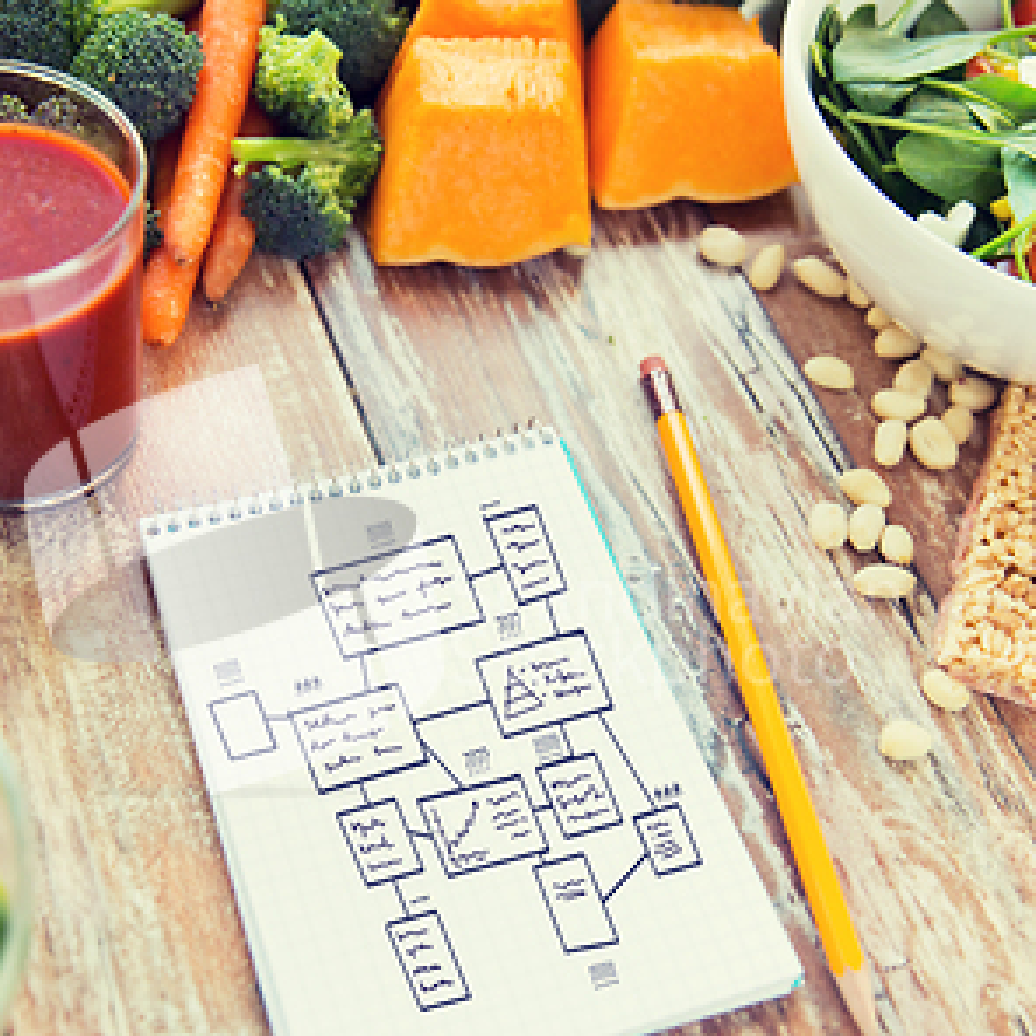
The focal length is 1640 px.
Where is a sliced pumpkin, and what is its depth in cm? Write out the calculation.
Position in the image: (481, 155)
Endpoints: (428, 260), (537, 40)
Span in the image = √((537 - 428)² + (260 - 40)²) = 246 px
Actual span ≈ 6.7 cm
Depth = focal length × actual span / span in the image = 1640 × 6.7 / 246 = 44.7 cm
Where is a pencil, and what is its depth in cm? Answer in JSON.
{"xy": [761, 701], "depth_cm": 39.5}
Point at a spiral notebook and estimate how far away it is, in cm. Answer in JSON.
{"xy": [453, 782], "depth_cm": 38.0}
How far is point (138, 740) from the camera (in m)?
0.384
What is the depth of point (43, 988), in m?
0.355
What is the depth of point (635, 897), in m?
0.371
